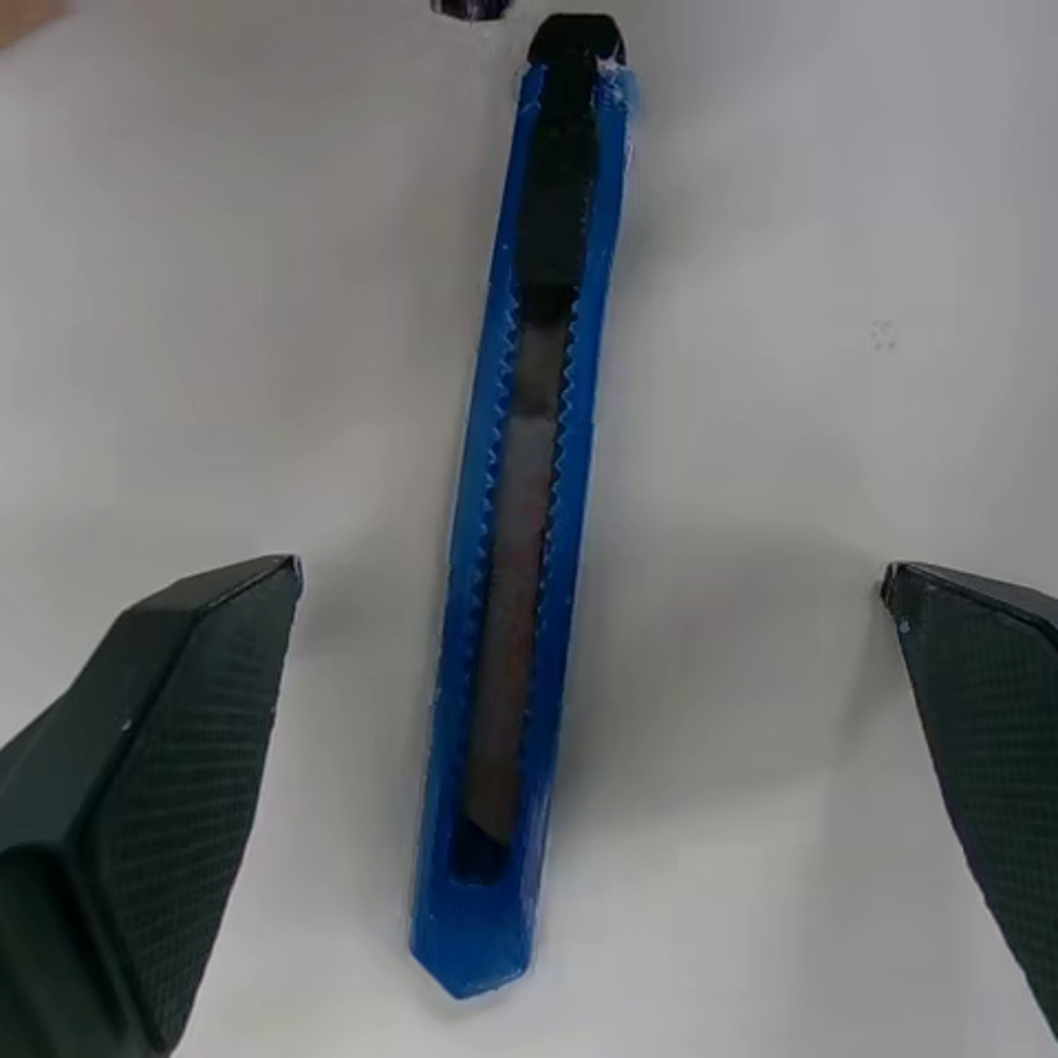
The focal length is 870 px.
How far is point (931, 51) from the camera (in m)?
0.113
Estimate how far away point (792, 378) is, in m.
0.105
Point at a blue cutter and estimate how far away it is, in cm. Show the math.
Position in the image: (516, 541)
Edge pixels: (458, 498), (583, 513)
Apparent span = √((583 - 458)² + (513 - 498)²) = 126 px
Real span ≈ 1.5 cm
Distance = focal length · real span / apparent span = 870 · 1.5 / 126 = 10.4 cm
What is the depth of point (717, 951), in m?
0.095
